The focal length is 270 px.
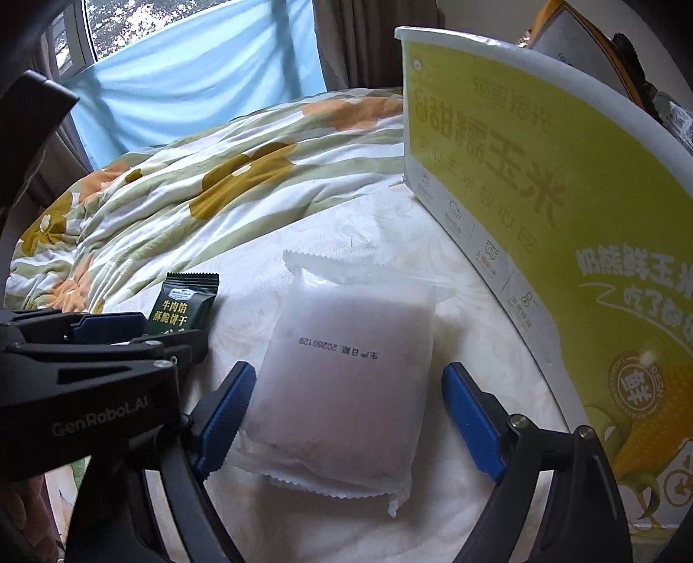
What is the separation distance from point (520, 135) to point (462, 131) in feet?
0.115

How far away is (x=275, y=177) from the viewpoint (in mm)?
499

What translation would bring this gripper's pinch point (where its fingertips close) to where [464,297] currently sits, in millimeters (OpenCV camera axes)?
(67, -34, 12)

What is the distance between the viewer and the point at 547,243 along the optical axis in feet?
0.251

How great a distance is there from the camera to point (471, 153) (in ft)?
0.316

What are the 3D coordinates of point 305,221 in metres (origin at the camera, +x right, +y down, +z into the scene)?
(-0.031, -0.055, 0.196)

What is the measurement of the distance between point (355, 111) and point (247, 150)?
1.050ft

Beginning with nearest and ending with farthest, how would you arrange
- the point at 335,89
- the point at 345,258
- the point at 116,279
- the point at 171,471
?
the point at 171,471, the point at 345,258, the point at 116,279, the point at 335,89

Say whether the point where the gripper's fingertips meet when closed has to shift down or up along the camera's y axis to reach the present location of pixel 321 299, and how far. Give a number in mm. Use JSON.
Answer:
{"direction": "up", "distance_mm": 34}

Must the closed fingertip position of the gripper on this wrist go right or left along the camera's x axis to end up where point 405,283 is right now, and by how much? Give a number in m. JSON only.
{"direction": "right", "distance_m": 0.027}

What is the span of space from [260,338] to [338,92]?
1015 mm

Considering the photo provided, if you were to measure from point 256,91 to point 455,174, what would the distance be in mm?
1290

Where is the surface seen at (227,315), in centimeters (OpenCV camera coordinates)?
(-7.1, 1.3, 15.0)

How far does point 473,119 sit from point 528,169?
3.2cm

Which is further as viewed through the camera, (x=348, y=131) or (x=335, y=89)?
(x=335, y=89)

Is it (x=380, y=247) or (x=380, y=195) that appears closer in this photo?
(x=380, y=247)

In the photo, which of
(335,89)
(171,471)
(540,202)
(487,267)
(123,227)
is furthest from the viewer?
(335,89)

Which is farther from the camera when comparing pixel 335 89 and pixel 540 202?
pixel 335 89

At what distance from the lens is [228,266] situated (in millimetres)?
172

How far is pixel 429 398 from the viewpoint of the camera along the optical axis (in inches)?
4.56

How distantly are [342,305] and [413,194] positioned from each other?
124mm

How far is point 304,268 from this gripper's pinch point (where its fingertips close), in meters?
0.054

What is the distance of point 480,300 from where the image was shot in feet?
0.455

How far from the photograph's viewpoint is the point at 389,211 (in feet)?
0.616

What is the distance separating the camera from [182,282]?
0.158m

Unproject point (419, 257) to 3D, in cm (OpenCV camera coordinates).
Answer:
(4.6, -2.3, 16.0)

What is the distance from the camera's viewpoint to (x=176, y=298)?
150mm
